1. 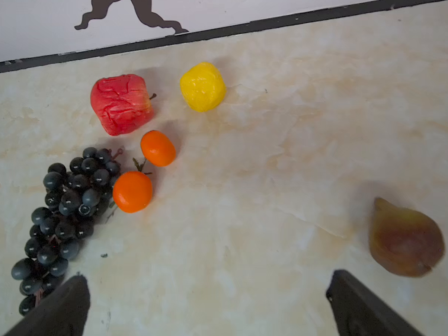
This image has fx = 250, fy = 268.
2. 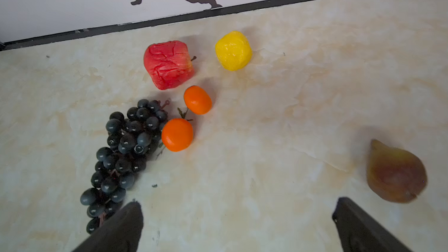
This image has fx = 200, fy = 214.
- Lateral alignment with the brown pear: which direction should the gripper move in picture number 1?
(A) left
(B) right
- B
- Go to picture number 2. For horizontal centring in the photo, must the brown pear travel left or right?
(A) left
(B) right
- A
